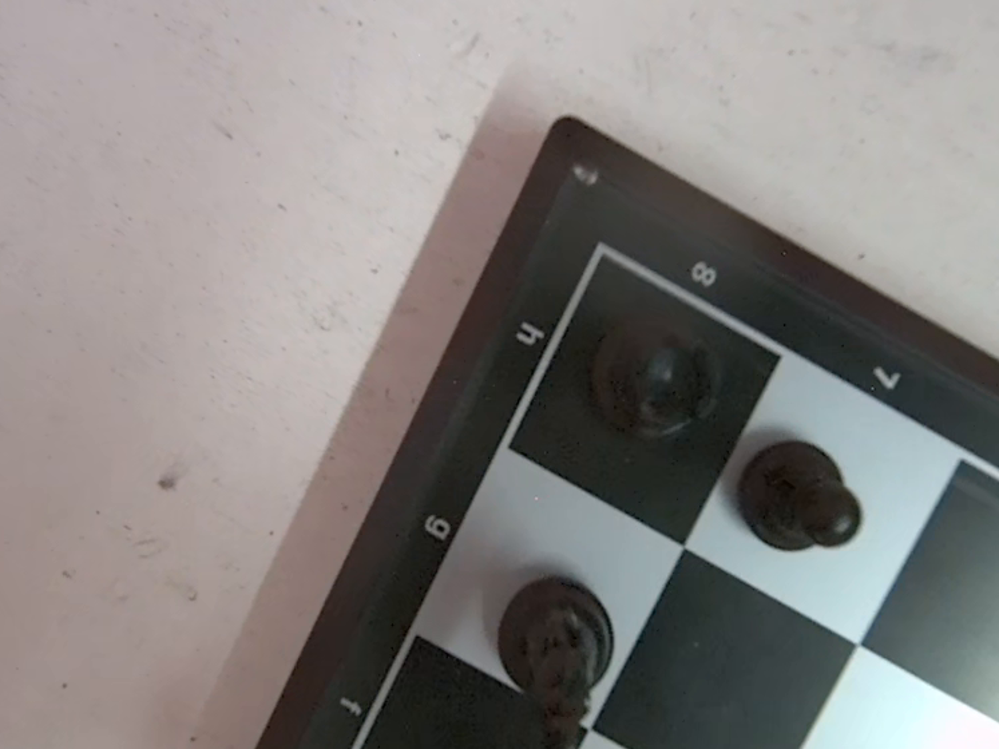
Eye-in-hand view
Would turning the camera left swing it toward or away from the black pawn at pixel (x=804, y=512)?
Away from
If the black pawn at pixel (x=804, y=512) is the target, which direction of camera turn would worsen the aim, left or right?
Left
